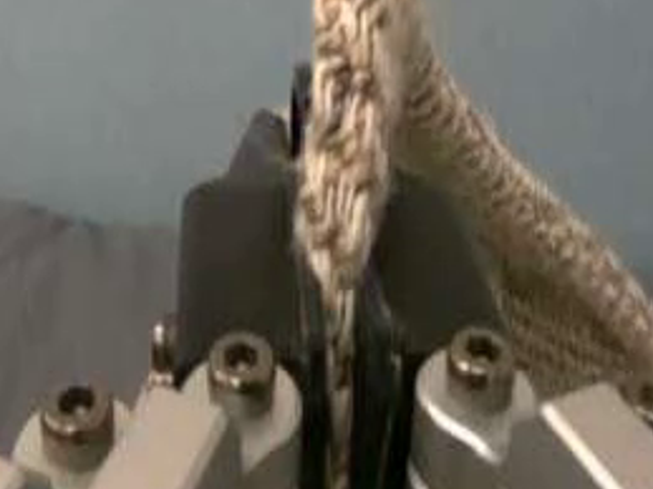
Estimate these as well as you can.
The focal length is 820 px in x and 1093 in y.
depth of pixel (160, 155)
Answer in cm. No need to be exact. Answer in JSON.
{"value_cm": 64}

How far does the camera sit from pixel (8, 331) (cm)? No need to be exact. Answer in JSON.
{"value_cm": 52}

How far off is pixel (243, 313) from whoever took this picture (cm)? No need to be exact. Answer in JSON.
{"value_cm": 10}

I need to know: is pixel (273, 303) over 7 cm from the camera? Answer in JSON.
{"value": true}

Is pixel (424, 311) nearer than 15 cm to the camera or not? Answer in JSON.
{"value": true}

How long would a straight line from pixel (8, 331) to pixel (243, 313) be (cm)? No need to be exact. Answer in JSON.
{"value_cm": 46}

